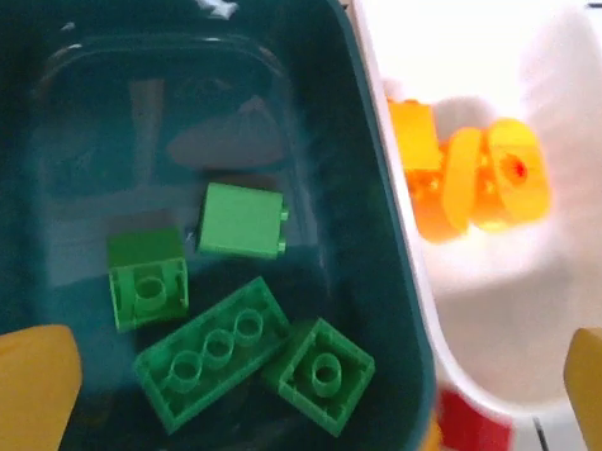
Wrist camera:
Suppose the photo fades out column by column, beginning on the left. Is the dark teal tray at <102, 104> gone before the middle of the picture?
Yes.
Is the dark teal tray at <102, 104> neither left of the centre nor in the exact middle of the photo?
No.
